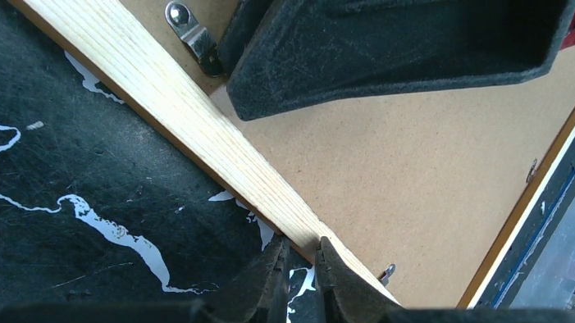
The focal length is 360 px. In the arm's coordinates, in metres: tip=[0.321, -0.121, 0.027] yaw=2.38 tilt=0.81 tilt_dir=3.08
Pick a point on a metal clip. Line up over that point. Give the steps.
Metal clip: at (194, 36)
Going straight down, the gripper lands at: (299, 242)
Offset right in the image ~ -0.035 m
Offset up in the image ~ 0.079 m
Image right, in the arm's axes = (cos(yaw), sin(yaw)) = (cos(2.38), sin(2.38)) = (-0.724, 0.690)
Image up, in the arm's axes = (-sin(yaw), cos(yaw)) = (-0.690, -0.724)
Move = offset right * image right + offset up * image up = -0.035 * (-0.724, 0.690) + 0.079 * (-0.690, -0.724) = (-0.029, -0.081) m
New position = tip + move = (0.321, -0.121) + (-0.029, -0.081) = (0.292, -0.202) m
Distance to move = sqrt((-0.029)**2 + (-0.081)**2) = 0.086 m
Lined up before the move (within 0.02 m)? 0.086 >= 0.02, so no
